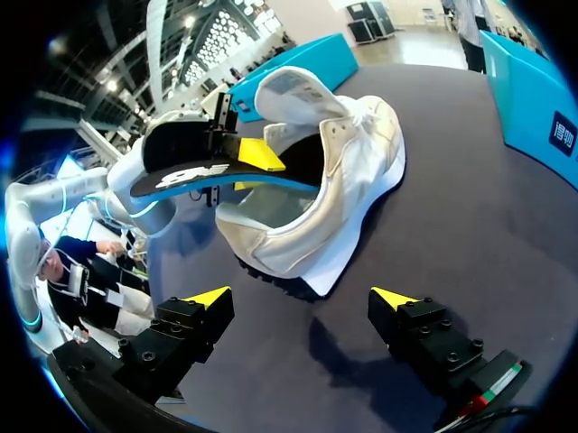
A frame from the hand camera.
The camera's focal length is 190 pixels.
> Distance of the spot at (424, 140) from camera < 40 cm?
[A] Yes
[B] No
[A]
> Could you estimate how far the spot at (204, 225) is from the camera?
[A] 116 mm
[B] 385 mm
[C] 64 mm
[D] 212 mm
[B]
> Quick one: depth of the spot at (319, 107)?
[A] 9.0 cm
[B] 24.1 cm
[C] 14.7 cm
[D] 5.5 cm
[C]
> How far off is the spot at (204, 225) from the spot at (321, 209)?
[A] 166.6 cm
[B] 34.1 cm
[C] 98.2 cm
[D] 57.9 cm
[B]
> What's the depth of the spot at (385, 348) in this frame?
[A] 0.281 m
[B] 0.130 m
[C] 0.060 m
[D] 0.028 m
[B]
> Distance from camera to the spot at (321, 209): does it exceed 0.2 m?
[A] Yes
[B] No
[B]
